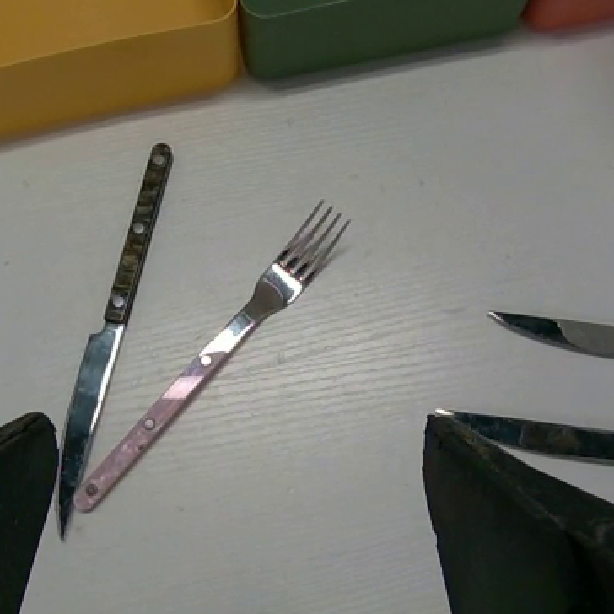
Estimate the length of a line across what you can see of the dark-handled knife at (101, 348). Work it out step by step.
True span ≈ 21.8 cm
Edge pixels: (57, 504), (161, 144)
Apparent span = sqrt((161 - 57)^2 + (504 - 144)^2) = 375 px
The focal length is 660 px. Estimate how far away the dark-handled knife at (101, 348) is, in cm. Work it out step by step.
Distance = focal length * true span / apparent span = 660 * 21.8 / 375 = 38.4 cm
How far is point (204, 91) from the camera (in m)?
0.419
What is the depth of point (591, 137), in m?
0.404
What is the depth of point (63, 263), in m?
0.391
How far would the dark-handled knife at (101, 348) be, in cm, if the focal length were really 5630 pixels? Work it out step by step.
Distance = focal length * true span / apparent span = 5630 * 21.8 / 375 = 327.3 cm
